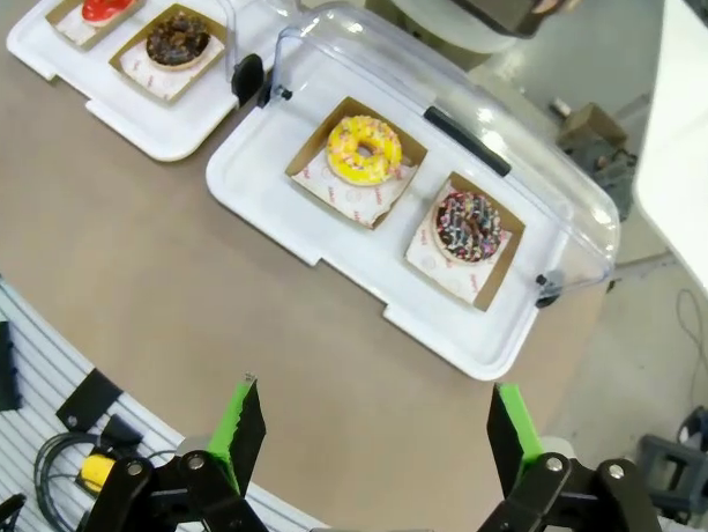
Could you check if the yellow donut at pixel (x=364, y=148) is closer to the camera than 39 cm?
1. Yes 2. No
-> 2
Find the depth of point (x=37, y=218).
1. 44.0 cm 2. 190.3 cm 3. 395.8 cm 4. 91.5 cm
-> 1
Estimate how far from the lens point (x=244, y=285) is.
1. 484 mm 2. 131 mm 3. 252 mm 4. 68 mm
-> 1
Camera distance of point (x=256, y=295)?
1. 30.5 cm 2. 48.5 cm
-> 2
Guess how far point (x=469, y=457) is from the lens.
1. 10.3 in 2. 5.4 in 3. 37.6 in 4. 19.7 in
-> 4
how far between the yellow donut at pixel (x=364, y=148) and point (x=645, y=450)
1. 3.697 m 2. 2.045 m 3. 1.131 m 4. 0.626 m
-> 2
